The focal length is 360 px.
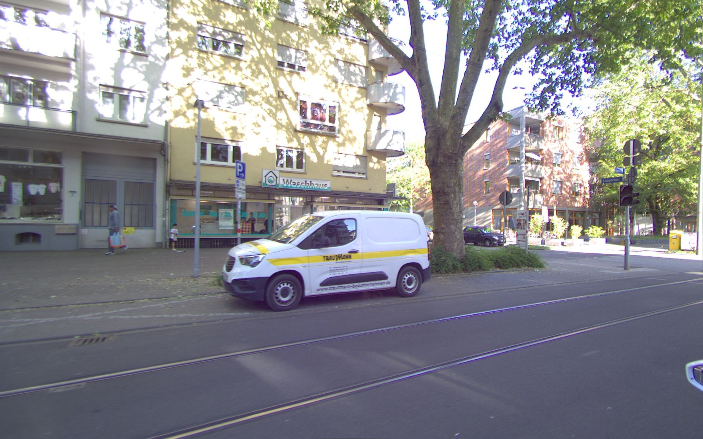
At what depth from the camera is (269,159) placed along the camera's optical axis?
64.4 ft

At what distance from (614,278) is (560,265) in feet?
9.63

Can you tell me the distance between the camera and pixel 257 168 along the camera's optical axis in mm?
19318

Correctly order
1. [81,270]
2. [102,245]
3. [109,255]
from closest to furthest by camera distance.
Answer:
[81,270] < [109,255] < [102,245]

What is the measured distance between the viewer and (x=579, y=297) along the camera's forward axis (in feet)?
25.0

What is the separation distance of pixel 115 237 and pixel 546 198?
40.5m

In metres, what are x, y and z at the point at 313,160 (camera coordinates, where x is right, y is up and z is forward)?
(-2.37, 3.47, 20.89)

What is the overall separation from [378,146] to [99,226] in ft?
48.7

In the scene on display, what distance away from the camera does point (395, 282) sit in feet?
24.9

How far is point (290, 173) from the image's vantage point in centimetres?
2020

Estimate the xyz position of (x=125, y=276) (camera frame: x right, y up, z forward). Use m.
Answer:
(-6.08, -1.37, 9.57)

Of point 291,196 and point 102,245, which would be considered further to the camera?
point 291,196

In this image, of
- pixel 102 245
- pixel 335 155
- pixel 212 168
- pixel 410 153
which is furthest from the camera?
pixel 410 153

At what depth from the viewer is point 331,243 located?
6828 millimetres

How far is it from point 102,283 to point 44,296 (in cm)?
144

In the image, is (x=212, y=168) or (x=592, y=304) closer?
(x=592, y=304)

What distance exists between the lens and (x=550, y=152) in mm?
40831

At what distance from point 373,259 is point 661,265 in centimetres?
1344

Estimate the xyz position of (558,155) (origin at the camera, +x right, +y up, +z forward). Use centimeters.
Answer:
(2356, 736, 4148)

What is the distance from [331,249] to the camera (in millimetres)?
6850

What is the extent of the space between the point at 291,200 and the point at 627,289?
64.6 feet

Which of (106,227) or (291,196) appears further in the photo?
(291,196)

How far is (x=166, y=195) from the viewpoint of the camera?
17017mm
